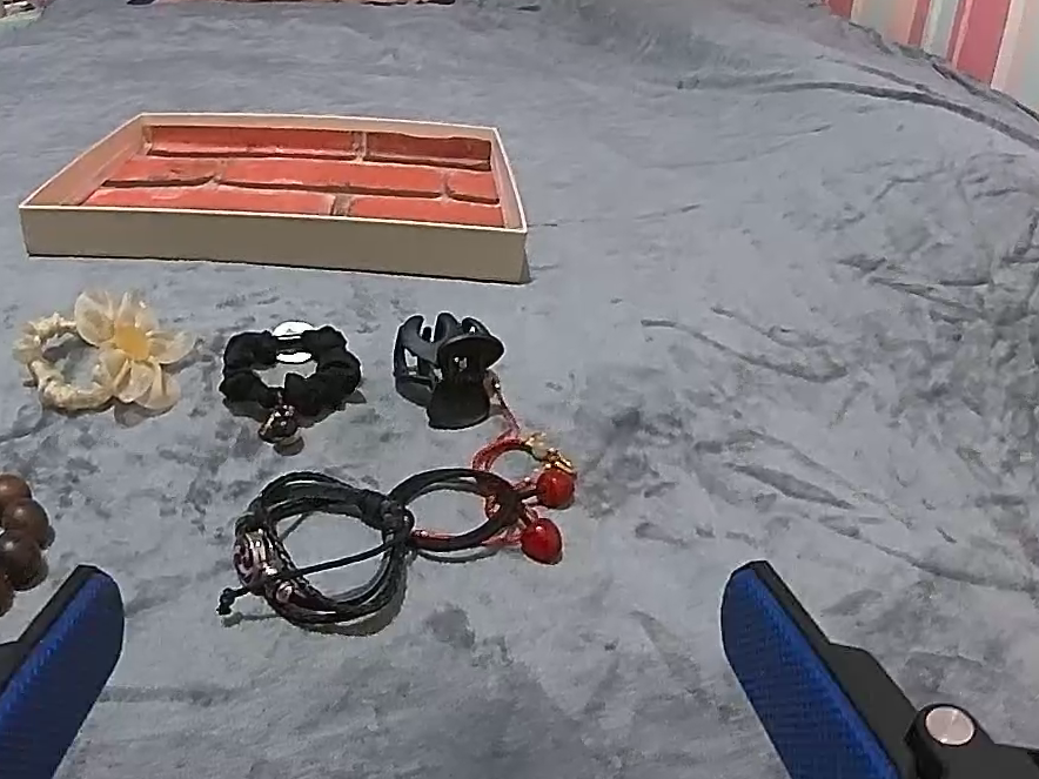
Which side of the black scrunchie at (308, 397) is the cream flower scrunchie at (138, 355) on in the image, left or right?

left

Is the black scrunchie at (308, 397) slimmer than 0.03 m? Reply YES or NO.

NO

